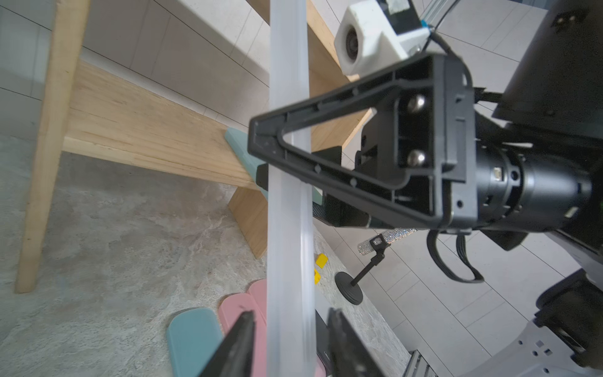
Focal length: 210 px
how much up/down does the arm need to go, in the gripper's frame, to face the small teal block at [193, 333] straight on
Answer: You need 23.3 cm down.
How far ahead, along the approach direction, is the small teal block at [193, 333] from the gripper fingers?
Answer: It's 14.1 cm.
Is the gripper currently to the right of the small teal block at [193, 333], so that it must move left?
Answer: yes
